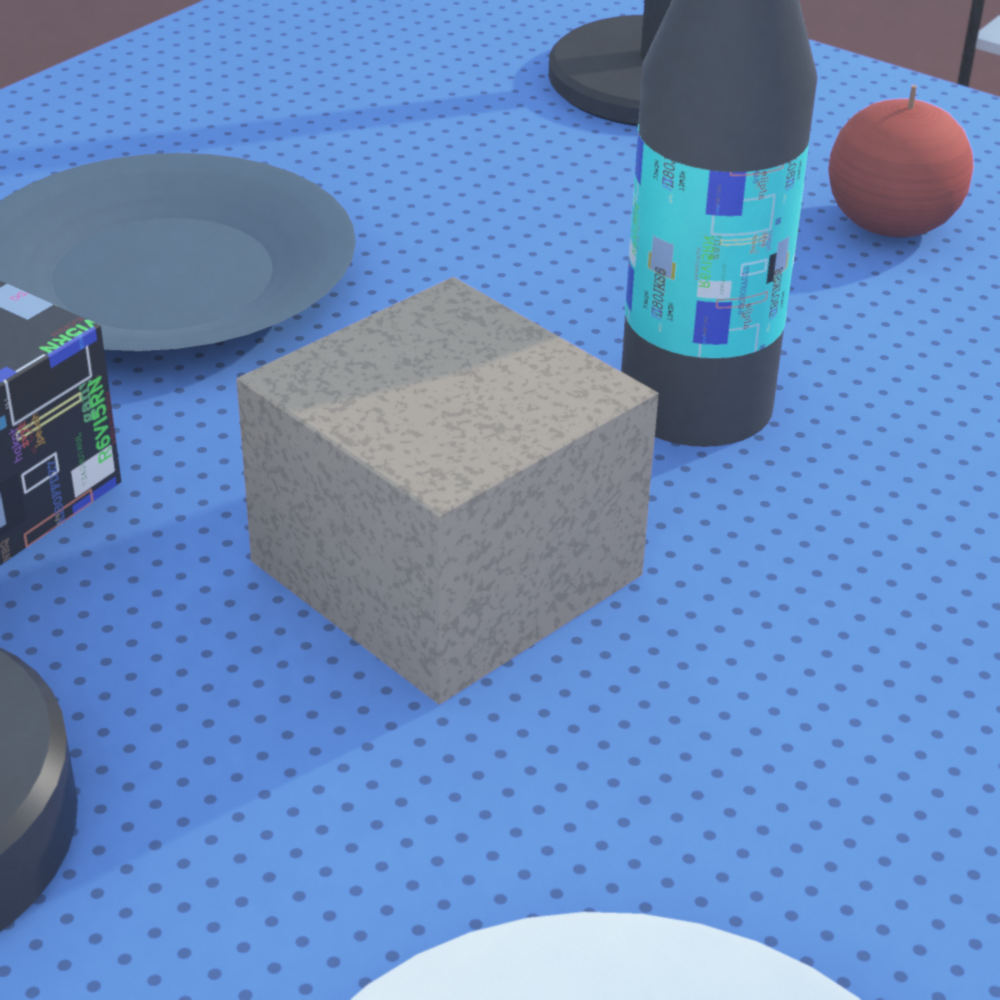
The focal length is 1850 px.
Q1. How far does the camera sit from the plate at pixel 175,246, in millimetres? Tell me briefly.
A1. About 799 mm.

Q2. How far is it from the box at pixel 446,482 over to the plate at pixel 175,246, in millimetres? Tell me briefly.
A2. Just about 297 mm.

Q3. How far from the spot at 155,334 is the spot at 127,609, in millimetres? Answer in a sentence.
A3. They're about 154 mm apart.

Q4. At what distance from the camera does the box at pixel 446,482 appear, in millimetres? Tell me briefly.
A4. 549 mm from the camera.

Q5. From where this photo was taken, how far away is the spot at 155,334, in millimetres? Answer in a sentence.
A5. It's about 732 mm away.

